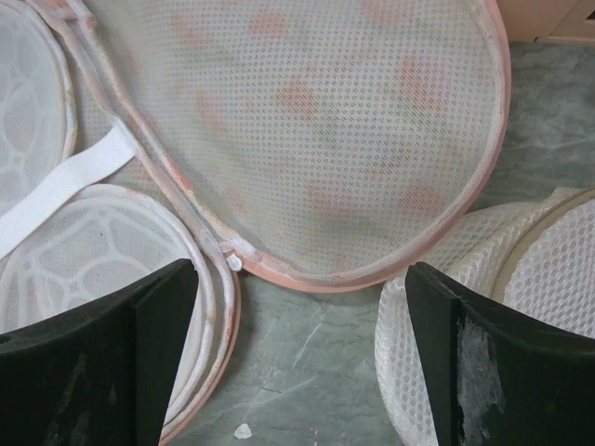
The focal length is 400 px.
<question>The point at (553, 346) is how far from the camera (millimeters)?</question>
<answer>66 millimeters</answer>
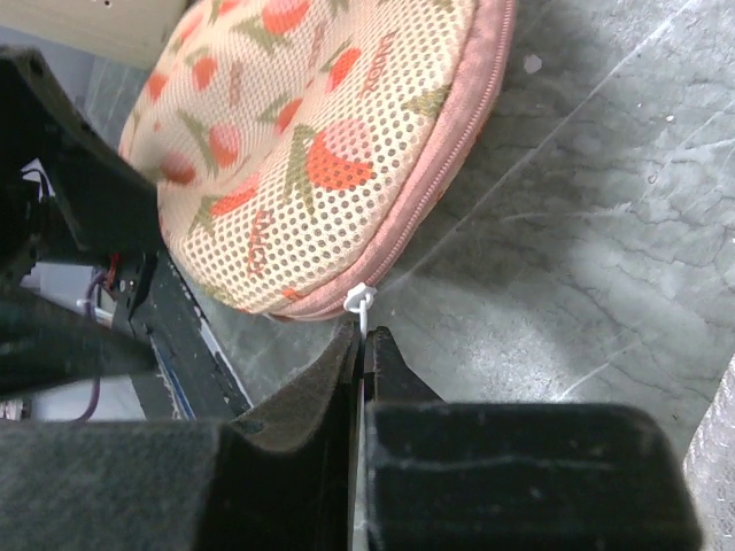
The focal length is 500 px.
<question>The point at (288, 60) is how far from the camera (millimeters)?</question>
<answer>206 millimeters</answer>
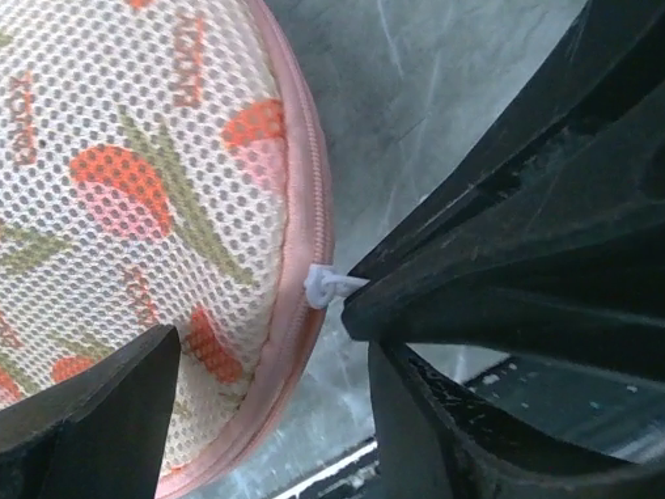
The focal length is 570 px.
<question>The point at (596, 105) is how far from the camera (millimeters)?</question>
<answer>83 millimeters</answer>
